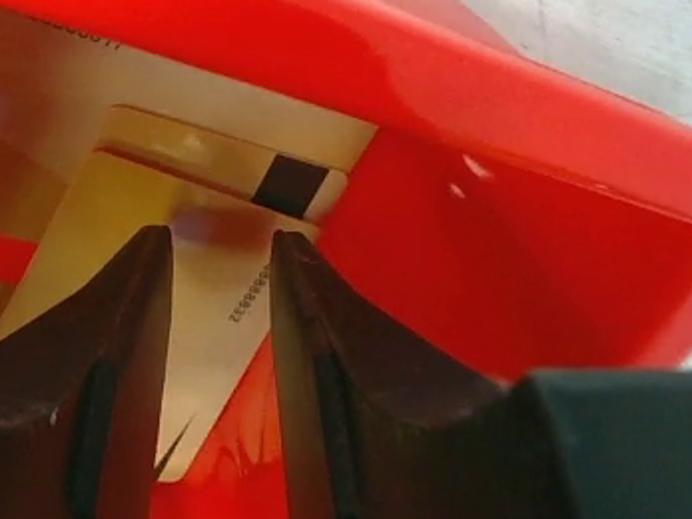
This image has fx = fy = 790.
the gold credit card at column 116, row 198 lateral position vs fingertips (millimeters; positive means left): 21
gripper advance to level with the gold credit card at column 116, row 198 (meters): 0.011
